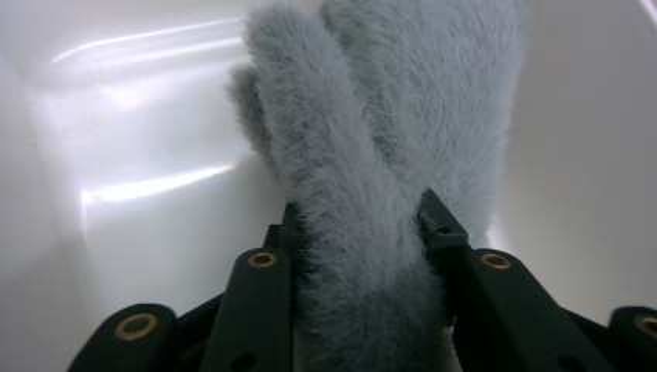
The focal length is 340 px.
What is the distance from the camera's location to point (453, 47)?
4.23 inches

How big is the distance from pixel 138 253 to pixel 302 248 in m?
0.09

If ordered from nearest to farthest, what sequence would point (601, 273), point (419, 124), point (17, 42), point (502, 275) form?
point (502, 275) → point (419, 124) → point (17, 42) → point (601, 273)

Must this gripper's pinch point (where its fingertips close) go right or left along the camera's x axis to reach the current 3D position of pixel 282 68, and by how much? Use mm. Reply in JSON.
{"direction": "left", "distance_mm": 22}

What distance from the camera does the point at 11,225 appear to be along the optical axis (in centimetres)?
12.8

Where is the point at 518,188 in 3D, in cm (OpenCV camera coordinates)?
(10.9, 0.1, 19.2)

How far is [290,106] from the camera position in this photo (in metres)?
0.09

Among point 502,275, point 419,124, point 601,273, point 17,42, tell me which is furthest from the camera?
point 601,273

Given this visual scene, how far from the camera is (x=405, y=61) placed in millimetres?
103

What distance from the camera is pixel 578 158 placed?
7.78 inches

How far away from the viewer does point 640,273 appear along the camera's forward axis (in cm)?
19.0

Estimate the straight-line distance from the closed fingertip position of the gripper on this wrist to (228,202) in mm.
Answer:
67

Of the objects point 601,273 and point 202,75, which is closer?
point 202,75

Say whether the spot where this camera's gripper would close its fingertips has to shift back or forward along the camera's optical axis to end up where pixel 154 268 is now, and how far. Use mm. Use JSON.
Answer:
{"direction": "forward", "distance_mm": 26}

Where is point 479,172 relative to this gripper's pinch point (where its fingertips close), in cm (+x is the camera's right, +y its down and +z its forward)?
(4.3, -1.2, 0.3)

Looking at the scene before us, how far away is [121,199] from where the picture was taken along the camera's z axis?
0.468 ft

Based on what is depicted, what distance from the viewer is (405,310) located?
77 millimetres

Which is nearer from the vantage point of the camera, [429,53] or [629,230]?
[429,53]

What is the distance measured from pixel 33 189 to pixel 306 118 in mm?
122

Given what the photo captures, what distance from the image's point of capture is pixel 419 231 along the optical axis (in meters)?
0.09

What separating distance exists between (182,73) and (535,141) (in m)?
0.20

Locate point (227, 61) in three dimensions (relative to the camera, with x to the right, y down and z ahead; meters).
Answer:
(-0.051, -0.063, 0.169)

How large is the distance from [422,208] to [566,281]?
0.476 feet

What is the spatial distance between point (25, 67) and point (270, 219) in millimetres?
119

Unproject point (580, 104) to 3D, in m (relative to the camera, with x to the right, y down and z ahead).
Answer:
(0.143, -0.047, 0.190)

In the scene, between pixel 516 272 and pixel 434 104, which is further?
pixel 434 104
